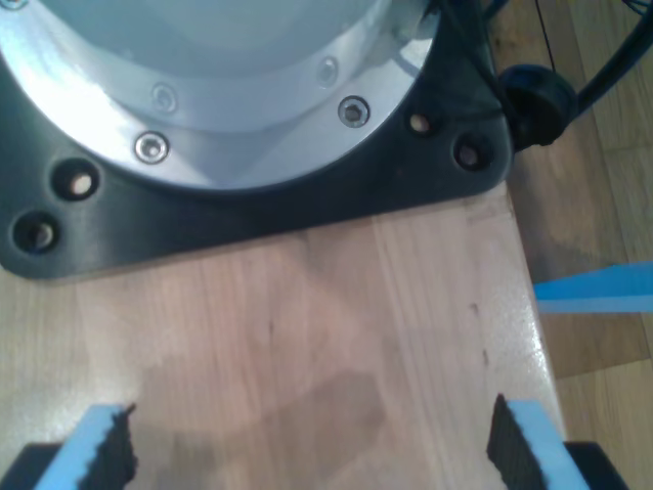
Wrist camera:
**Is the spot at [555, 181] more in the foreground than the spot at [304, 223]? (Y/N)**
N

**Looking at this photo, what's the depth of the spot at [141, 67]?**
Close to 4.0 inches.

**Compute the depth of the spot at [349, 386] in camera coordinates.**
About 7.2 inches from the camera.

